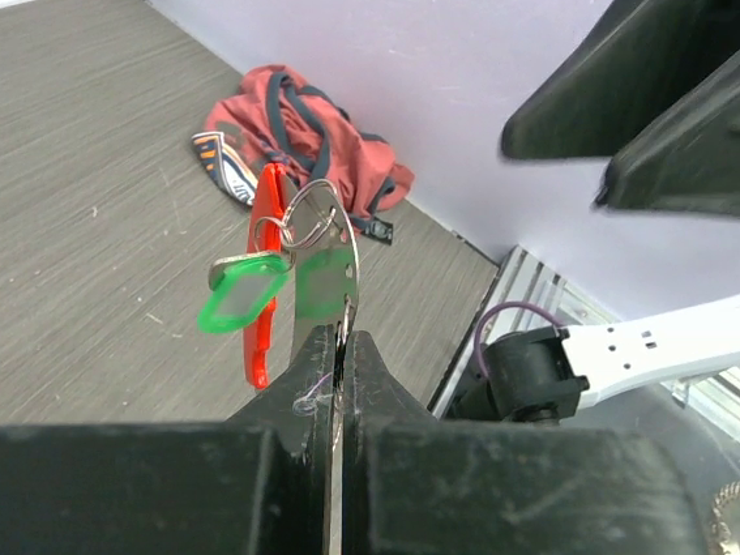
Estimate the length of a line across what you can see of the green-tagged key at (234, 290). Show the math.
Real size ≈ 2.2 cm
Edges: (210, 284), (270, 300)
Size in the image = sqrt((270 - 210)^2 + (300 - 284)^2) = 62 px
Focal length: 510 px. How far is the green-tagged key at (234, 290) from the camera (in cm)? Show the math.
Depth = focal length * real size / size in the image = 510 * 2.2 / 62 = 18.1 cm
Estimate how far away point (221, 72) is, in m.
0.724
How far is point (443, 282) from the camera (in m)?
0.655
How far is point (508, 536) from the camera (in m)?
0.031
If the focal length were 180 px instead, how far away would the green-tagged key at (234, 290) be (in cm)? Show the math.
Depth = focal length * real size / size in the image = 180 * 2.2 / 62 = 6.4 cm
